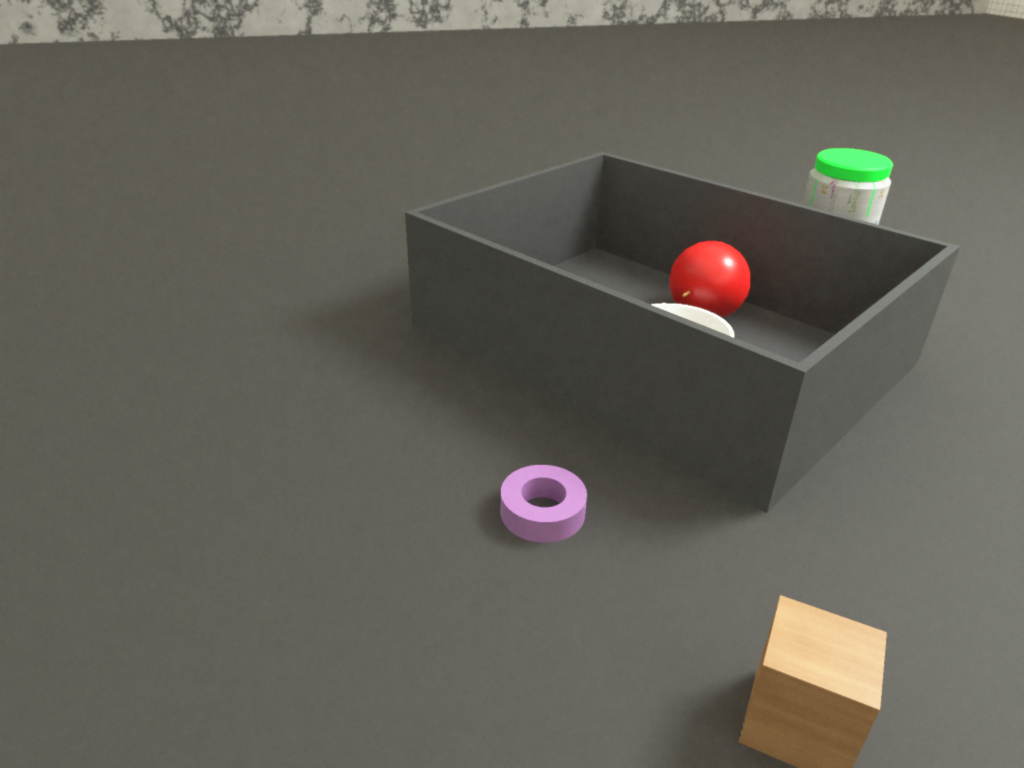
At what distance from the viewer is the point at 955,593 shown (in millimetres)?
477

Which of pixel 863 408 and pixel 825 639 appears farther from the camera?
pixel 863 408

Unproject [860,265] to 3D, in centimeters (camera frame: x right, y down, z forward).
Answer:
(33.5, -11.4, 71.4)

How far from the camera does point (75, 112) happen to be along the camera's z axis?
1491mm

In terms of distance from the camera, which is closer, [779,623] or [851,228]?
[779,623]

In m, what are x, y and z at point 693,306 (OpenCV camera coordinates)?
(0.183, -0.078, 0.749)

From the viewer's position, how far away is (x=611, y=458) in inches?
23.11

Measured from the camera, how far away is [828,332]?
0.76 metres

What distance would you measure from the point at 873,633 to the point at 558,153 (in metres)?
1.08

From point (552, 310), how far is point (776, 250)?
0.30 meters

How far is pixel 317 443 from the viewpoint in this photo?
597 millimetres

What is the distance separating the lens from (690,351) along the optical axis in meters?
0.53

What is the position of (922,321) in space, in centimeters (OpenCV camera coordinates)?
(36.6, -5.6, 66.3)

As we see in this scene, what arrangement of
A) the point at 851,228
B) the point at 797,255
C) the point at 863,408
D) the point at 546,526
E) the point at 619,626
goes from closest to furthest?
the point at 619,626 < the point at 546,526 < the point at 863,408 < the point at 851,228 < the point at 797,255

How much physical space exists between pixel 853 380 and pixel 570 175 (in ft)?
1.36

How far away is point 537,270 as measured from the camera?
60.7cm

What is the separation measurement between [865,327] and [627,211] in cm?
40.4

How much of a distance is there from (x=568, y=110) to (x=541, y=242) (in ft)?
2.75

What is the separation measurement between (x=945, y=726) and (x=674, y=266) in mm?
477

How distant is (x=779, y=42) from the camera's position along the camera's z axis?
7.998 ft

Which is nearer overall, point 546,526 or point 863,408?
point 546,526

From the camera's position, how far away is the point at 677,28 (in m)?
2.68

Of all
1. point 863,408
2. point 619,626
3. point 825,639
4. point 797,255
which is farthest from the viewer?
point 797,255
